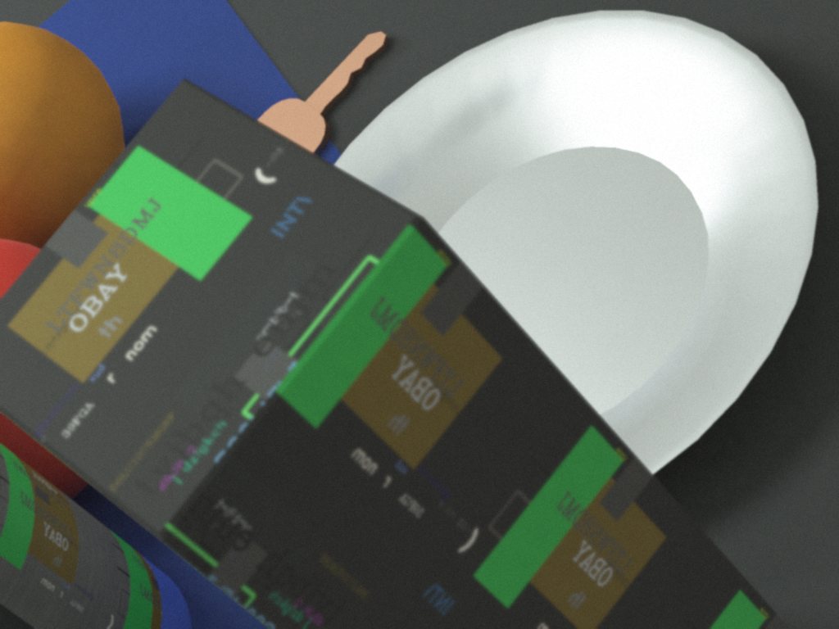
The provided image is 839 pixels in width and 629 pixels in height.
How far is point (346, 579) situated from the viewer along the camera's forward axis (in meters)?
0.45

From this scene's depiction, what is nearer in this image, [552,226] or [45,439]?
[45,439]

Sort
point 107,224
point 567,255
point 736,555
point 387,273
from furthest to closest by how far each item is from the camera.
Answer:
point 567,255, point 736,555, point 107,224, point 387,273

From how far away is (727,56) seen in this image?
694 millimetres

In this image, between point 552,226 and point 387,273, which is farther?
point 552,226

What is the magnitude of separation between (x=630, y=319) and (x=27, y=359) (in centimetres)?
26.2

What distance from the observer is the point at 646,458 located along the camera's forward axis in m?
0.64

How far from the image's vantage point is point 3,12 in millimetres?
885

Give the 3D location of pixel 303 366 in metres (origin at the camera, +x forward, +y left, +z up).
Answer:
(0.420, 0.019, -0.008)

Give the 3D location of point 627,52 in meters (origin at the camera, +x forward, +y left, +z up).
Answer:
(0.716, -0.057, 0.072)

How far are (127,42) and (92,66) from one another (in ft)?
0.19

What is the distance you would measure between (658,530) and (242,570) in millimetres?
101

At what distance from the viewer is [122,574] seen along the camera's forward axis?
681 millimetres

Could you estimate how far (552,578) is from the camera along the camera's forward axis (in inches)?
19.05

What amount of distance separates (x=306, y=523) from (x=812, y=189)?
0.850ft

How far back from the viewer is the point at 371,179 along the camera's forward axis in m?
0.74

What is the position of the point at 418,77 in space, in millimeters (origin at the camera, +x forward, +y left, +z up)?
(773, 0, 70)

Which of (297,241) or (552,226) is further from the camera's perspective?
(552,226)

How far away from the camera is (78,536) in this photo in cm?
66.7

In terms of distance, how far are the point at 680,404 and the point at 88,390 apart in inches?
9.50

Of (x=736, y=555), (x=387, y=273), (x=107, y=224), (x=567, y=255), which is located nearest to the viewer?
(x=387, y=273)

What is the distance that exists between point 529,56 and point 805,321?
122mm

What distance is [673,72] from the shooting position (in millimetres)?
706
